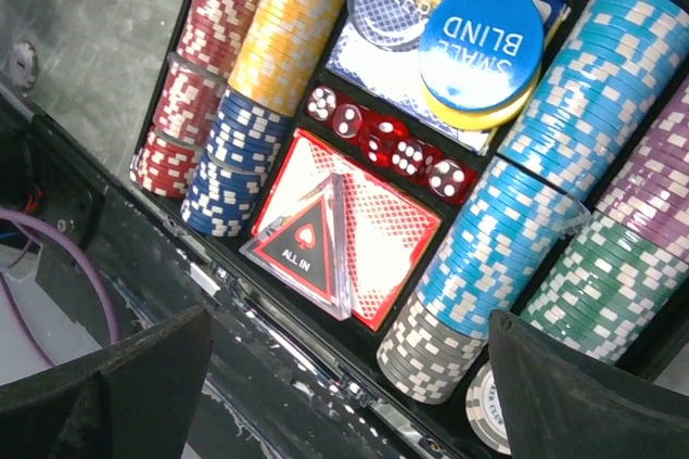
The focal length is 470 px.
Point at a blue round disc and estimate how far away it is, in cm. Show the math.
Pixel: (483, 38)
Edges: (419, 56), (540, 56)
Apparent span = 540 - 419 = 121 px
Actual span ≈ 4.8 cm
Depth = focal length × actual span / apparent span = 470 × 4.8 / 121 = 18.6 cm
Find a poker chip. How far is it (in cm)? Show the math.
Pixel: (626, 48)
Edges: (554, 59), (644, 114)
Apparent span = √((644 - 554)² + (114 - 59)²) = 105 px
Actual span ≈ 3.7 cm
Depth = focal length × actual span / apparent span = 470 × 3.7 / 105 = 16.6 cm
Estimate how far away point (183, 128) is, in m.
0.260
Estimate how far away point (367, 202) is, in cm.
22.9
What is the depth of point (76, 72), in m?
0.370
